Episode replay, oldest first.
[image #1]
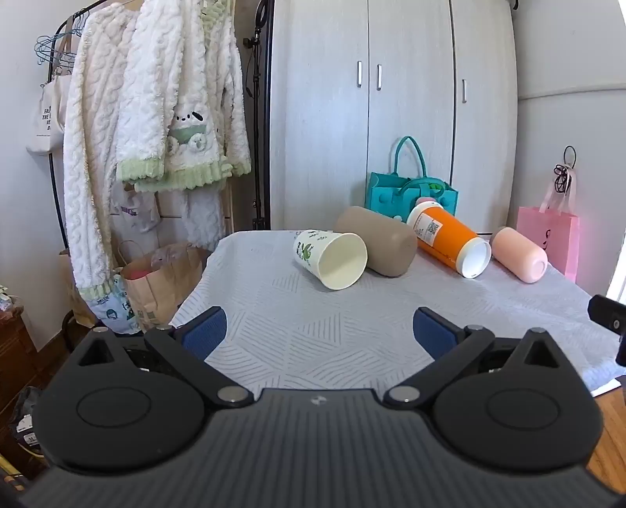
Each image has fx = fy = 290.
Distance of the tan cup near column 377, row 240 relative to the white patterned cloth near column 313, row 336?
The white patterned cloth near column 313, row 336 and the tan cup near column 377, row 240 sit about 15.8 cm from each other.

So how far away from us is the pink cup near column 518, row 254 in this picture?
The pink cup near column 518, row 254 has a depth from the camera of 36.8 cm.

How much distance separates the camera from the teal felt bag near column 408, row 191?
The camera is separated from the teal felt bag near column 408, row 191 by 85.0 cm.

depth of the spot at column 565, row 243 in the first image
From the lens, the spot at column 565, row 243 in the first image is about 68.0 cm away.

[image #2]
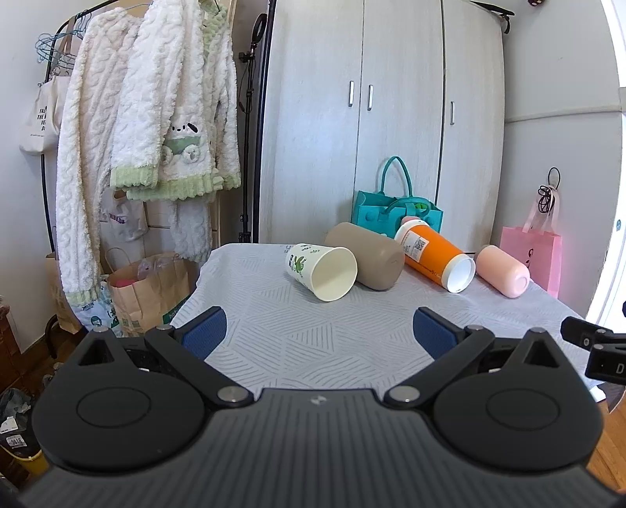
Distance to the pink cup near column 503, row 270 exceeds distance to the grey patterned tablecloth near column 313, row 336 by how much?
How much farther the pink cup near column 503, row 270 is than the grey patterned tablecloth near column 313, row 336 from the camera: 11.0 cm.

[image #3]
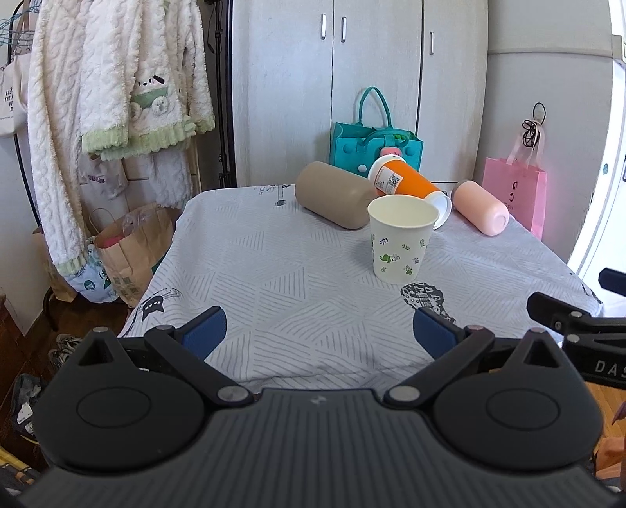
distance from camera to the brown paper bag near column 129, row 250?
The depth of the brown paper bag near column 129, row 250 is 82.5 cm.

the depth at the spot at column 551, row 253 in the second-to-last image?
From the lens, the spot at column 551, row 253 in the second-to-last image is about 72.4 cm away.

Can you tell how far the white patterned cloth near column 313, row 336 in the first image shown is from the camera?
The photo places the white patterned cloth near column 313, row 336 in the first image shown at a depth of 26.5 cm.

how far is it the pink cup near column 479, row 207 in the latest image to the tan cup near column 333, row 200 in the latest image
The distance separating the pink cup near column 479, row 207 in the latest image and the tan cup near column 333, row 200 in the latest image is roughly 23.8 cm.

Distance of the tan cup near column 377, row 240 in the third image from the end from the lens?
The distance between the lens and the tan cup near column 377, row 240 in the third image from the end is 36.7 cm.

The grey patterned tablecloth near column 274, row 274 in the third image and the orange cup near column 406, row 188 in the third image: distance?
The real-world distance between the grey patterned tablecloth near column 274, row 274 in the third image and the orange cup near column 406, row 188 in the third image is approximately 23.8 cm.

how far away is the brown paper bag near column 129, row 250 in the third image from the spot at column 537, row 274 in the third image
Between the spot at column 537, row 274 in the third image and the brown paper bag near column 129, row 250 in the third image, the distance is 105.3 cm.

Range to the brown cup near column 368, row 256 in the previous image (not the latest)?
The brown cup near column 368, row 256 in the previous image (not the latest) sits 38.4 cm from the camera.

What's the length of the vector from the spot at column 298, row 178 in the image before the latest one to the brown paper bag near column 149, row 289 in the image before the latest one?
The actual distance between the spot at column 298, row 178 in the image before the latest one and the brown paper bag near column 149, row 289 in the image before the latest one is close to 64.5 cm.

